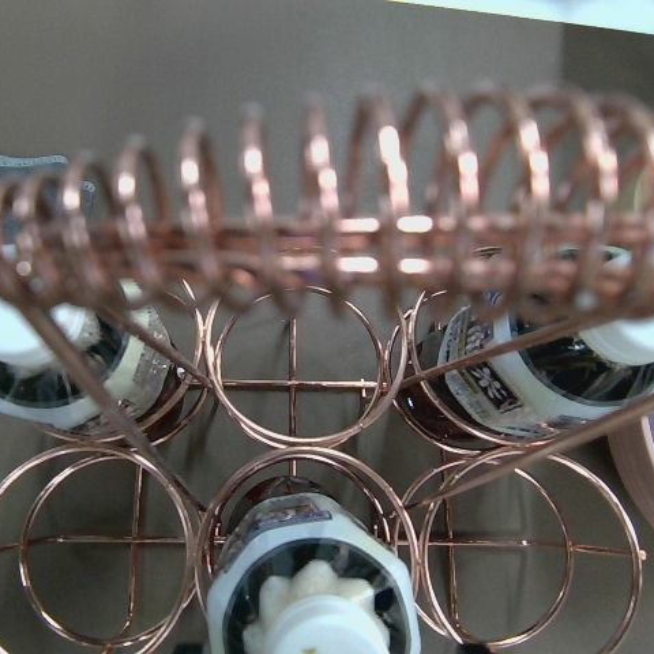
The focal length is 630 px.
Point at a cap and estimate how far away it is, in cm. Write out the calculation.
Position in the image: (323, 623)
Edges: (273, 624), (380, 624)
Apparent size = 380 - 273 = 107 px
Physical size ~ 2.7 cm
Distance from the camera = focal length * physical size / apparent size = 630 * 2.7 / 107 = 15.9 cm
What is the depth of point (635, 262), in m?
0.069
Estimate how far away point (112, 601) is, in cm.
34.4
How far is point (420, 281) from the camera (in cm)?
6.6
